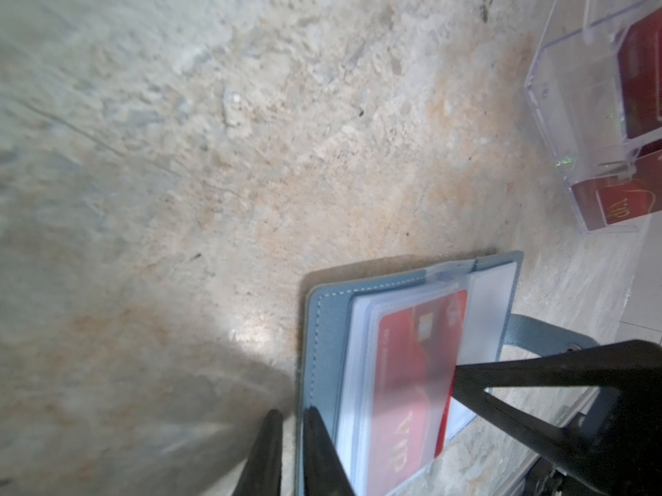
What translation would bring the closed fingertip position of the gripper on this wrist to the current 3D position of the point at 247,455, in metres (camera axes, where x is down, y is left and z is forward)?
(0.009, 0.014, -0.004)

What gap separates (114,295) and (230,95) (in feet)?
0.172

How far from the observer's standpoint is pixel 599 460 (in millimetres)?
135

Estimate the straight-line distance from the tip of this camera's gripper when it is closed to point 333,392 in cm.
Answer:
1.9

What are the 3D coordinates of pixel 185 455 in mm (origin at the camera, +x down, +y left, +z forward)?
(56, 42, 72)

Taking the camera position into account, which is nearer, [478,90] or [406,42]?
[406,42]

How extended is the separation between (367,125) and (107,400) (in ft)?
0.347

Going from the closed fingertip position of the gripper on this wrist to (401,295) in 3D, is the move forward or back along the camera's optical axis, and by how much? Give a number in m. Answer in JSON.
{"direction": "forward", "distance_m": 0.018}

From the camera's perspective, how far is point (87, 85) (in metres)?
0.049

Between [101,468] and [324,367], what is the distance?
0.066 metres

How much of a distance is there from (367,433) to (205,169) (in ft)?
0.351

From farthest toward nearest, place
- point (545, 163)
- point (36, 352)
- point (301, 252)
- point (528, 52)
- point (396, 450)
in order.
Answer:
point (545, 163), point (528, 52), point (396, 450), point (301, 252), point (36, 352)

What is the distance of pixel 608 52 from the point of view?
6.37 inches

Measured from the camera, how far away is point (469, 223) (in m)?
0.155

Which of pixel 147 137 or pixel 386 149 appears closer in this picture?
pixel 147 137

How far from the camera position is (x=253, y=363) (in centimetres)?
8.2

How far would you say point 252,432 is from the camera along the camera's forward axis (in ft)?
0.282

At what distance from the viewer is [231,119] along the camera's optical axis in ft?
0.225

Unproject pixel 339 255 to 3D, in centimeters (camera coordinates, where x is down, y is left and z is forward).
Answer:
(0.3, -0.2, 9.9)

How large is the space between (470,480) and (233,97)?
30.1 cm

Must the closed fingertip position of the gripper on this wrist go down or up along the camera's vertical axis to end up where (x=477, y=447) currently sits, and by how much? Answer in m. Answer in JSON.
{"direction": "down", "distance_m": 0.090}

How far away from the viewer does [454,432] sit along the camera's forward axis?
16.6 centimetres

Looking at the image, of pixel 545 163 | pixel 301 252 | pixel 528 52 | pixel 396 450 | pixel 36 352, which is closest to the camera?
pixel 36 352

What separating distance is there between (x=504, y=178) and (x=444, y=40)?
0.083 meters

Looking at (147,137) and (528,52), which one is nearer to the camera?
(147,137)

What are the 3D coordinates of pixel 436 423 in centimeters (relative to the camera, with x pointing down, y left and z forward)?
(8.0, -5.0, 13.9)

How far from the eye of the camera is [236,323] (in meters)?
0.077
